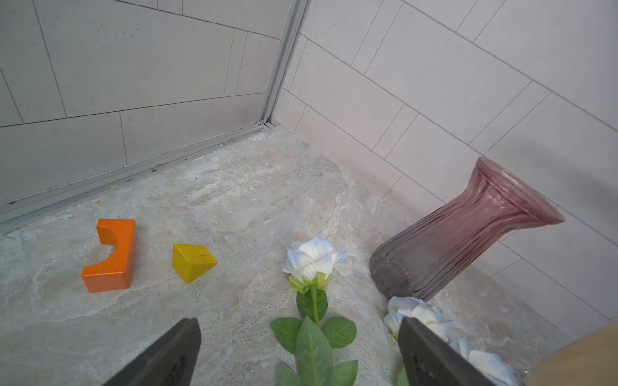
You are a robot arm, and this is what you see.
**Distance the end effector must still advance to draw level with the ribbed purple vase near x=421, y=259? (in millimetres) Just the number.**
173

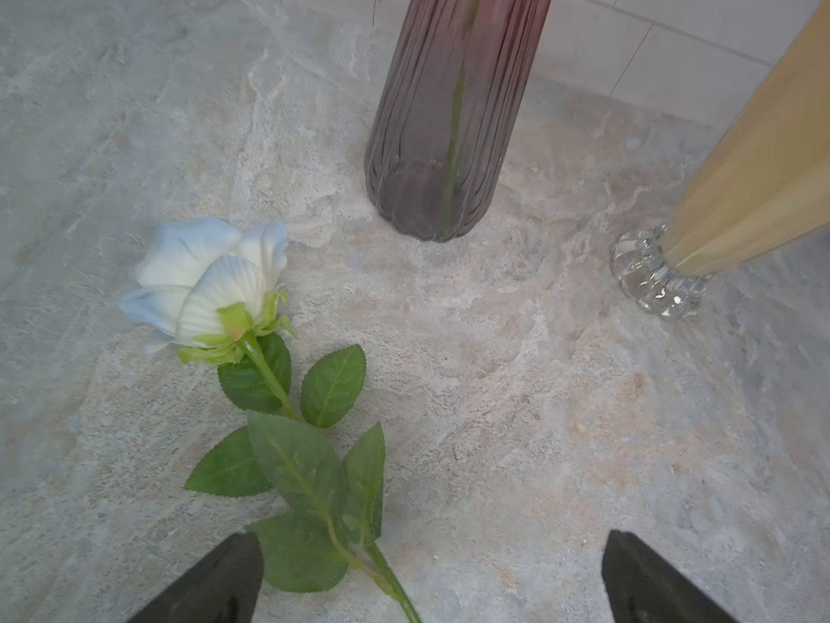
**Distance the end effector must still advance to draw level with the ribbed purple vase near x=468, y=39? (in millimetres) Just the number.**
176

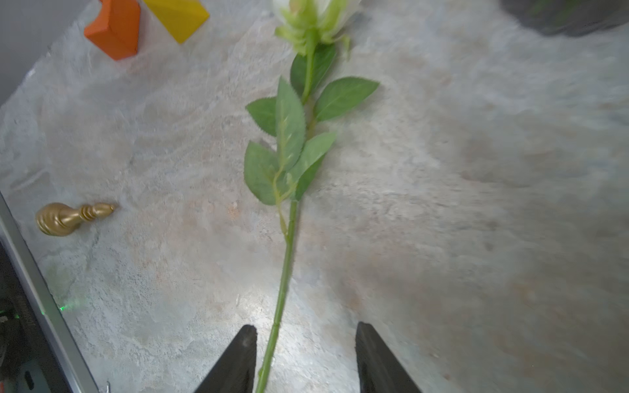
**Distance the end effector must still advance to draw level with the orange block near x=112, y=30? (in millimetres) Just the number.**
221

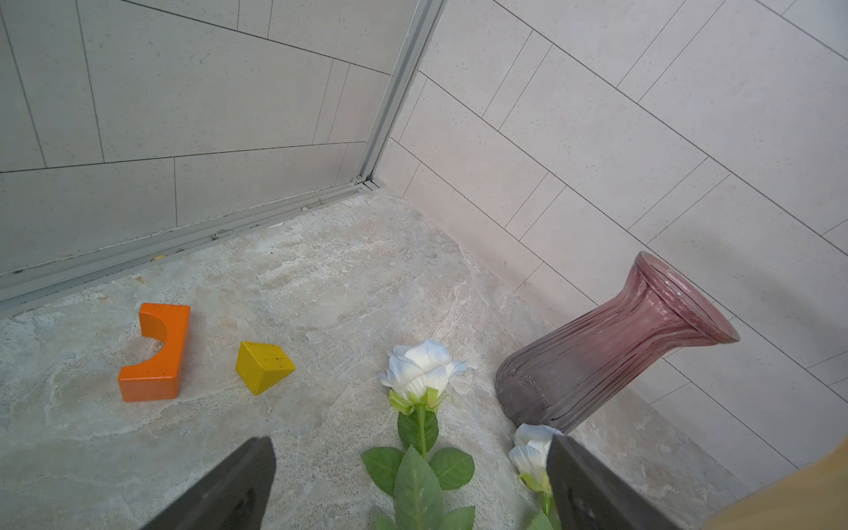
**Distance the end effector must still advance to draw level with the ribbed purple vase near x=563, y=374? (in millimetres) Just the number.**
177

